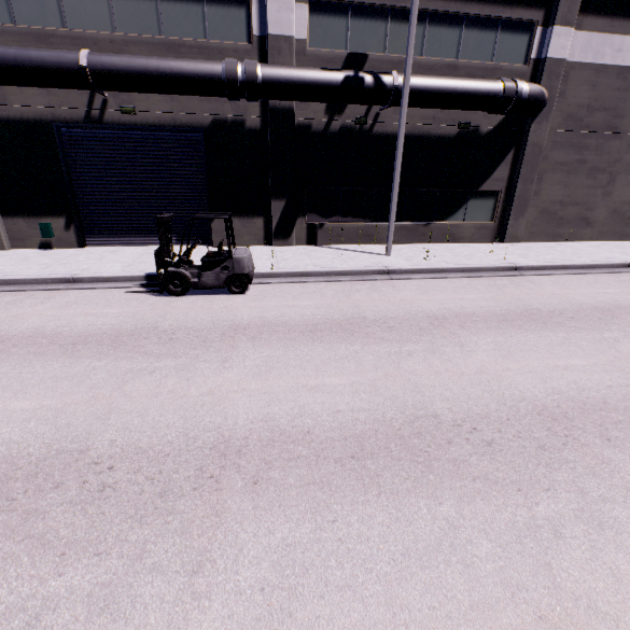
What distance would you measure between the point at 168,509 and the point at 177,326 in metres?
4.84

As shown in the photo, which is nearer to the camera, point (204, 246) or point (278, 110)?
point (278, 110)

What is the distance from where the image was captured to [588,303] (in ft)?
33.2

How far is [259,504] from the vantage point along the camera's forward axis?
3.97 meters

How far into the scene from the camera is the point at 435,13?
493 inches

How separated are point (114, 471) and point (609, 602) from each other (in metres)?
5.29

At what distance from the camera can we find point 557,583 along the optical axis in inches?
131

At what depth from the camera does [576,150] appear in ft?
50.7

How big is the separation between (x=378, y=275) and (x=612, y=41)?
1412cm

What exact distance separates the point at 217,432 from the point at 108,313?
5.51 meters

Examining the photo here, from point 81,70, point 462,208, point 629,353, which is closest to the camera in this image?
point 629,353

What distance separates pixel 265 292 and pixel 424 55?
11.3m

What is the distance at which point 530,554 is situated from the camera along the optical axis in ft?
11.7

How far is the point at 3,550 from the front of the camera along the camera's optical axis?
3.44 meters

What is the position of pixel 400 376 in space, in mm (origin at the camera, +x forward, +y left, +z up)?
(6397, -1567, -1121)

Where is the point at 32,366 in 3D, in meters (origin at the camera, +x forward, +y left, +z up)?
(6.38, 5.22, -0.95)

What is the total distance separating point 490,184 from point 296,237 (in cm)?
909

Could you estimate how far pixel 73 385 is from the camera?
19.4ft

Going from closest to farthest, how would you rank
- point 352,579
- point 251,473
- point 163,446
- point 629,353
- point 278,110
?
point 352,579
point 251,473
point 163,446
point 629,353
point 278,110

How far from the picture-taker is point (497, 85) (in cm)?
1248

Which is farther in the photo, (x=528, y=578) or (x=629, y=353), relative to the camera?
(x=629, y=353)

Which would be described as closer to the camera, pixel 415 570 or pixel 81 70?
pixel 415 570

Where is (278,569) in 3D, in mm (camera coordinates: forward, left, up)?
(3362, 350, -2418)
